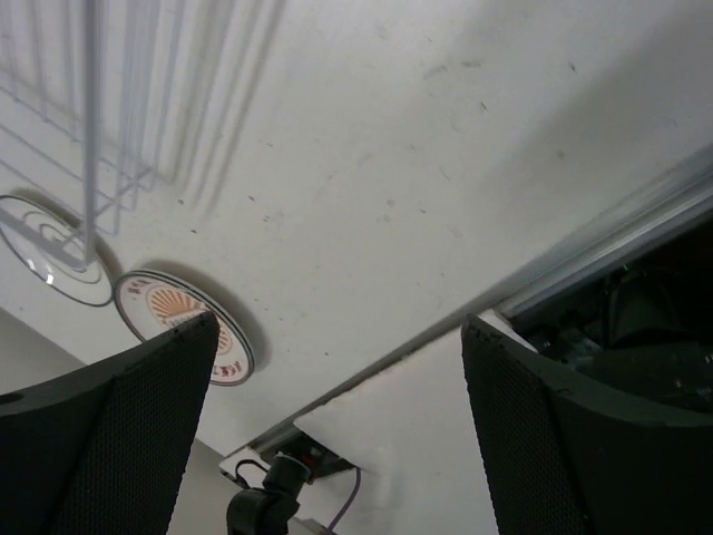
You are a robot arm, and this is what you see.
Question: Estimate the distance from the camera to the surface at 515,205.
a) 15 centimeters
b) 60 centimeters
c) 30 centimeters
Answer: c

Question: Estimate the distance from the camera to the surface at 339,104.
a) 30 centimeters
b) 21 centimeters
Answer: a

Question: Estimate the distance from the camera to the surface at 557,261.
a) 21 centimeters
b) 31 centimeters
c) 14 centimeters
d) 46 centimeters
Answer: b

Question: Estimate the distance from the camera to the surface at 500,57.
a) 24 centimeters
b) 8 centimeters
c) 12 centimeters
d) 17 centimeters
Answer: a

